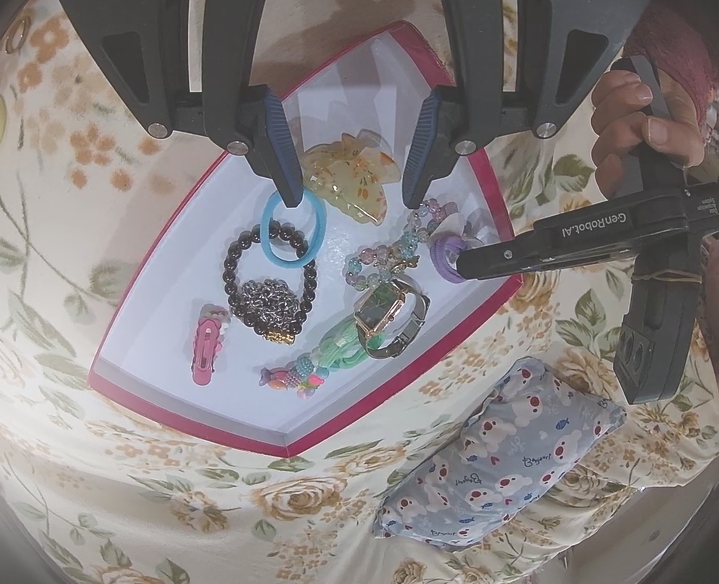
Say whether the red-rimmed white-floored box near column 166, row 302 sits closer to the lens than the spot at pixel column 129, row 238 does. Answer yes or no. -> no
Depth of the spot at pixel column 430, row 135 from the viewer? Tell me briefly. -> Roughly 7.0 cm from the viewpoint.
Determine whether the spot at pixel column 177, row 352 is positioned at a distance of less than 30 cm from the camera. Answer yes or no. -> yes
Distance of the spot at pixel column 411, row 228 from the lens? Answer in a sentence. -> Its depth is about 16.5 cm.
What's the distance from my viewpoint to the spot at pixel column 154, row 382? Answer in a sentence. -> That's 17.5 cm.
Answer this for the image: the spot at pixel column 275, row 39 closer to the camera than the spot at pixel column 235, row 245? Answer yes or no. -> yes
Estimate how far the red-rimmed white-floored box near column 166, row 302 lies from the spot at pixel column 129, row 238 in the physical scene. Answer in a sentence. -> I get 4.6 cm.
